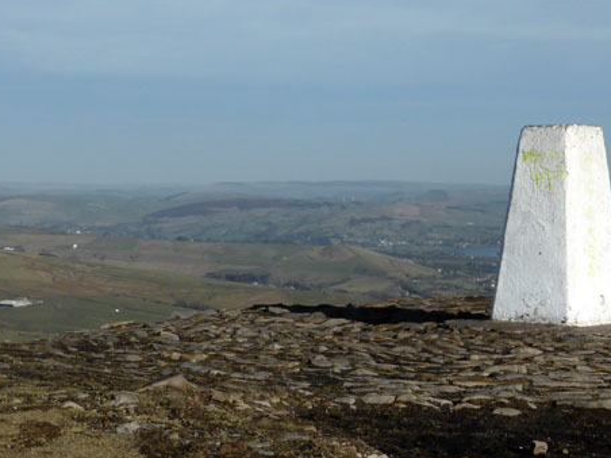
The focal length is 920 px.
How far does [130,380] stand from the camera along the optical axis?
41.4 ft

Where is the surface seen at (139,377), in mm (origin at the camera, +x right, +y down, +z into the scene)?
(-2268, 2048, 13166)

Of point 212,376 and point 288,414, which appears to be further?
point 212,376

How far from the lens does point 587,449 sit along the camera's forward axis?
9741 millimetres

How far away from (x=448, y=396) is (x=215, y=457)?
458cm

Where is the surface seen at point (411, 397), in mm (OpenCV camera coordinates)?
(1403, 2219, 12132)

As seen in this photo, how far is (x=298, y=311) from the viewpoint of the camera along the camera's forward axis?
22409 mm

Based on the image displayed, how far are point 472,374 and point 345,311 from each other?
8.98m

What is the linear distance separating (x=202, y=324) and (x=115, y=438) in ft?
35.9

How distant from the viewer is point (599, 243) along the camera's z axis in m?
17.5

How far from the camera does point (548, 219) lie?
17.3 metres

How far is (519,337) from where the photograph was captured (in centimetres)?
1678

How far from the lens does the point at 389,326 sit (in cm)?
1913

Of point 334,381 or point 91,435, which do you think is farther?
point 334,381

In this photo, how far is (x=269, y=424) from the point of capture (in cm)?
1008

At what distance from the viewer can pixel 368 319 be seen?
2075 cm

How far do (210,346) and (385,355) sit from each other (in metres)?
3.34

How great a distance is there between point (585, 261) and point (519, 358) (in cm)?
337

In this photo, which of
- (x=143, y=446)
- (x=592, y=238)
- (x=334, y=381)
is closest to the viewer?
(x=143, y=446)

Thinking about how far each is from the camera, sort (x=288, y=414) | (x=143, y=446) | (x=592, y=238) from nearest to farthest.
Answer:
1. (x=143, y=446)
2. (x=288, y=414)
3. (x=592, y=238)

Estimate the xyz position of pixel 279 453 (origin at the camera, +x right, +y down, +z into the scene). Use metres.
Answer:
(-0.23, 2.11, 8.89)

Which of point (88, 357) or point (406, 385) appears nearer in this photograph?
point (406, 385)

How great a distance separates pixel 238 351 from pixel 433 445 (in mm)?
6977
